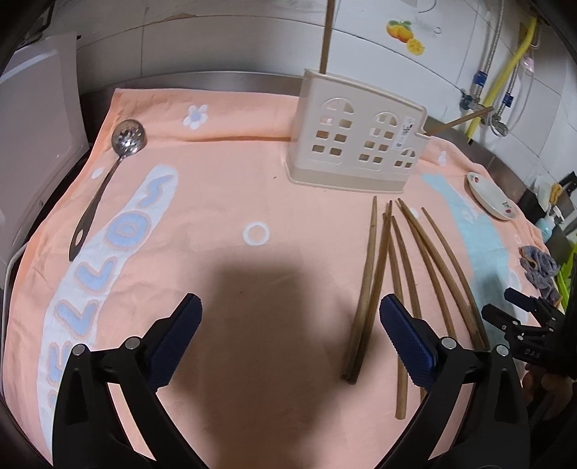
Prompt: For the surface at [157, 179] and the loose brown wooden chopsticks at [393, 274], which is farther from the camera?
Response: The surface at [157, 179]

Prompt: What's the camera depth reading for the perforated steel ladle at [108, 173]? No need to be exact. Write numbers in words.
Response: Twenty-four centimetres

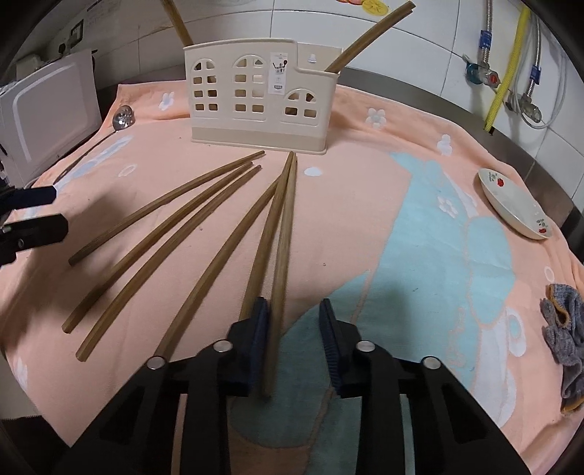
Prompt: For the surface at [426, 406] and the cream plastic utensil holder at [256, 106], which is farther from the camera?
Response: The cream plastic utensil holder at [256, 106]

Prompt: What's the camera depth reading for the surface at [433, 120]? No need to be exact. Write numbers in words.
Response: Twenty-nine centimetres

